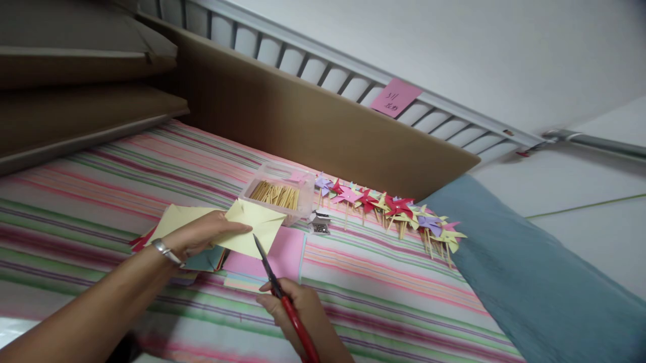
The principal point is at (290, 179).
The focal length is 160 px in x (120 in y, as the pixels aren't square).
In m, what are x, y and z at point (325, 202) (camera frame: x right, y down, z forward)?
(0.124, 0.107, 0.561)

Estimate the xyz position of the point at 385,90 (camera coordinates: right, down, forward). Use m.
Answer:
(0.386, -0.481, 0.640)

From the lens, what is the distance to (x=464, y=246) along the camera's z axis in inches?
23.16

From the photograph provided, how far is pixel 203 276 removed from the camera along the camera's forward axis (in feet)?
0.907

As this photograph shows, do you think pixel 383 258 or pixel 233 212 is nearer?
pixel 233 212

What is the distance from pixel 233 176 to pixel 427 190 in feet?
3.073

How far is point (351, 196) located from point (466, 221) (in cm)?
51.1

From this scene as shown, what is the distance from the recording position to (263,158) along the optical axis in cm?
67.0

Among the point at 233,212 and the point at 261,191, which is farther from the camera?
the point at 261,191

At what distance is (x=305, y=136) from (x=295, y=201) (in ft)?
1.489

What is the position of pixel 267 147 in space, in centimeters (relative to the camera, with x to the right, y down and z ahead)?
(-11.9, -22.3, 82.1)

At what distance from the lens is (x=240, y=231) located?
249 millimetres

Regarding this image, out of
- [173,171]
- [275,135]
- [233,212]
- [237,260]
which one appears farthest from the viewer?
[275,135]

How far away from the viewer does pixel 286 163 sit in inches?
27.02

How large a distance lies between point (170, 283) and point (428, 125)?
1119 millimetres

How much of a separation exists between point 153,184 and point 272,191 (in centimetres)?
30.4

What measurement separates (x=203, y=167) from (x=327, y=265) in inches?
19.53

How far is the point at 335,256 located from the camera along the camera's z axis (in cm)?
40.0

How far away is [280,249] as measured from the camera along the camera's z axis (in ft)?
1.161

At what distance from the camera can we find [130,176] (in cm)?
39.3

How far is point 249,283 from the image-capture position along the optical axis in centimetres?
28.5

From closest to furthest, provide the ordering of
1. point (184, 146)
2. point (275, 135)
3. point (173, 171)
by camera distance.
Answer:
point (173, 171) → point (184, 146) → point (275, 135)
